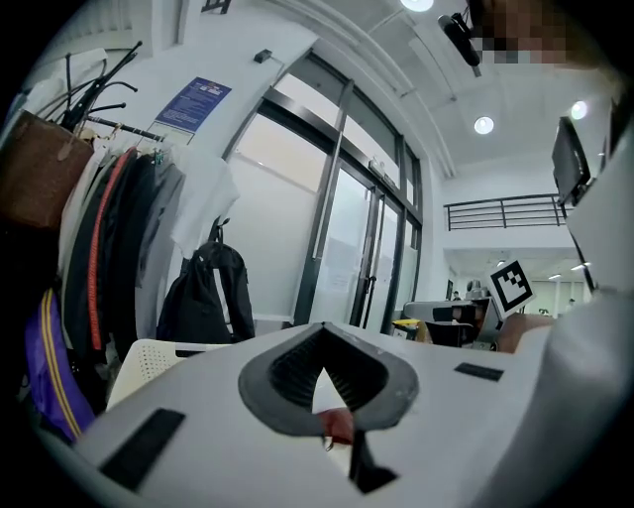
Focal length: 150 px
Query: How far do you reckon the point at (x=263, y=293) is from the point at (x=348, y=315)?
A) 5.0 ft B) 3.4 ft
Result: B
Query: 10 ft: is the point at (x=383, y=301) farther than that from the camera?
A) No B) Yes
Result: A
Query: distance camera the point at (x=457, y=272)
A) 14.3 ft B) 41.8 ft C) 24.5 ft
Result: A
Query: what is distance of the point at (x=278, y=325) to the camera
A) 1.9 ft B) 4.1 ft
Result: B
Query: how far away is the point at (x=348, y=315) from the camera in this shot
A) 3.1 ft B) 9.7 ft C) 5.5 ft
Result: C
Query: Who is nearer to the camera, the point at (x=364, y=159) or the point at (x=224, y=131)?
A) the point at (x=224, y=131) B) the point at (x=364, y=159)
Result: A
